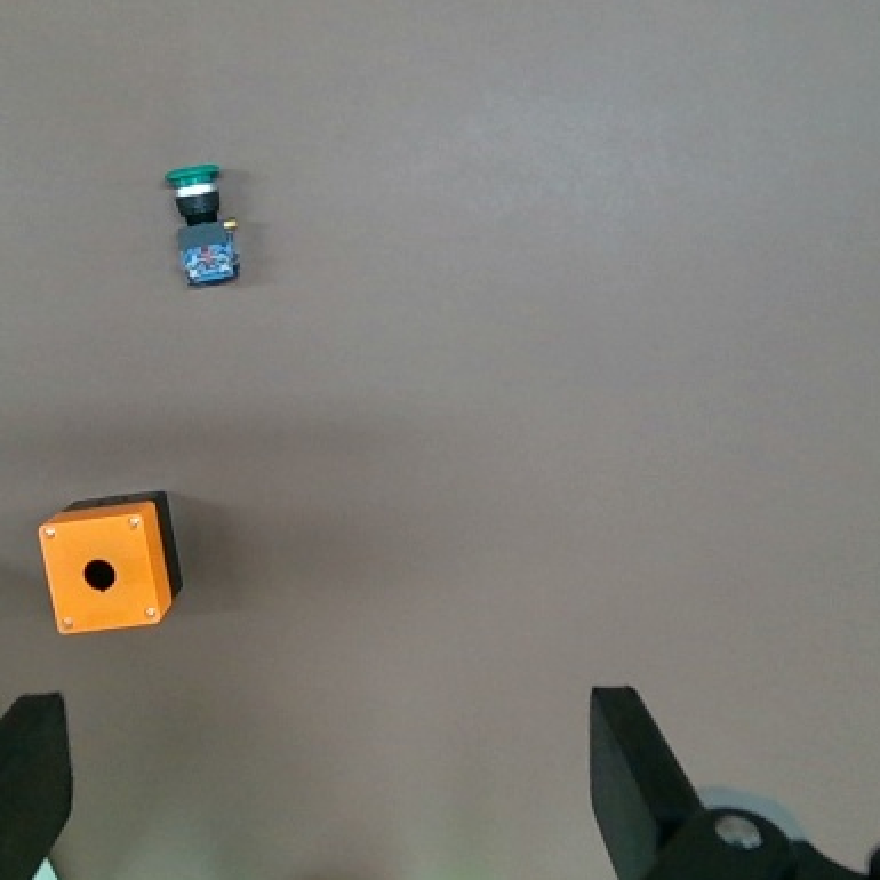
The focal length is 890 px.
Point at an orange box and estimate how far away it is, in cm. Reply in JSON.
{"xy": [113, 563], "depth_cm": 59.0}
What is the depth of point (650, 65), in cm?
59.8
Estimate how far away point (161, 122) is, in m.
0.612
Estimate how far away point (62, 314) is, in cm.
63.2
